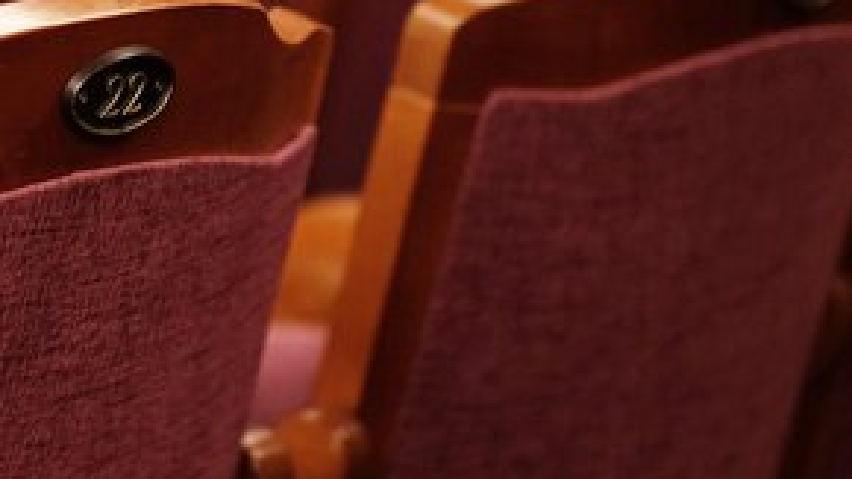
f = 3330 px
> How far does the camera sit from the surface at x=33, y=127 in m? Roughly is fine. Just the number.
2.0
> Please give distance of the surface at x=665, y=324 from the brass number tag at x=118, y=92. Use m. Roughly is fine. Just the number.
0.5
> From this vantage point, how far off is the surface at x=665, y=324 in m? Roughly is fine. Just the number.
2.3
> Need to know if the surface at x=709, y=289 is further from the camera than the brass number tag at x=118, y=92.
yep
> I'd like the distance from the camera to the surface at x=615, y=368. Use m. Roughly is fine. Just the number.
2.3
